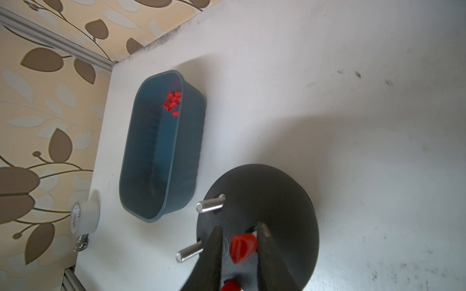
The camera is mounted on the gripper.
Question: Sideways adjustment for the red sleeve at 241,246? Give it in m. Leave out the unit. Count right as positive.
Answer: 0.002

